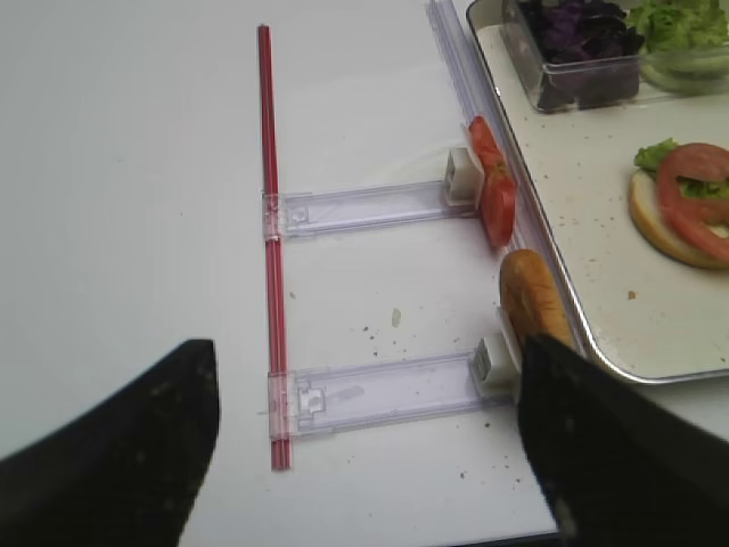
- In terms of depth, which comes first from the camera: point 628,430 or the tray stand tomato slices at 493,187?
= point 628,430
- Can you tell how far point 532,373 is from the camera? Report lengths in inches. Roughly is fine. Leave out the unit.
= 4
- Estimate how far from the lens point 616,473 is. Report lengths in inches. Roughly is fine. Leave out the unit.
= 3
- please estimate depth for point 341,426
Report lengths in inches. Roughly is fine. Leave out the unit.
= 13
